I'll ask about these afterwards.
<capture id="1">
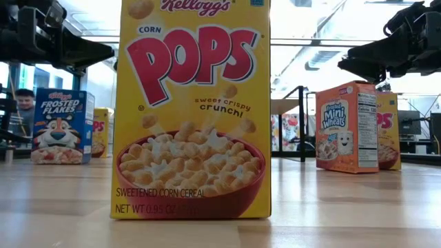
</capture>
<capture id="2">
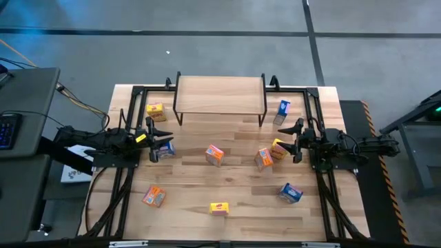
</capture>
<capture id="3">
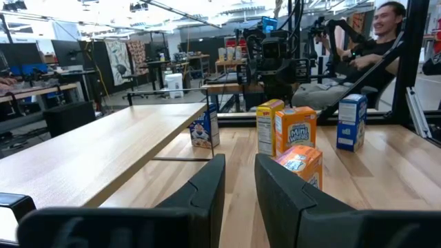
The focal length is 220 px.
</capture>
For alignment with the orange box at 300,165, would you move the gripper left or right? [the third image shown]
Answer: Right.
